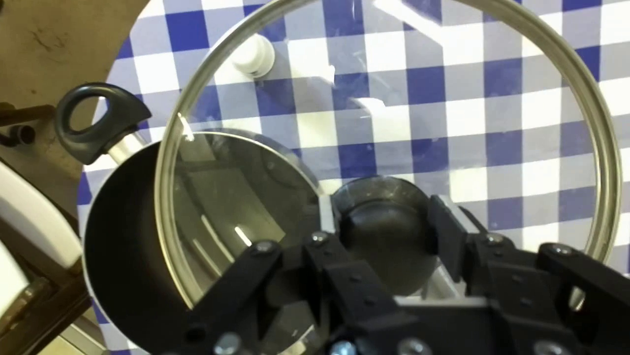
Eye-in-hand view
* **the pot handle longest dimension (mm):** 80
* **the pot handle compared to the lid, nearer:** pot handle
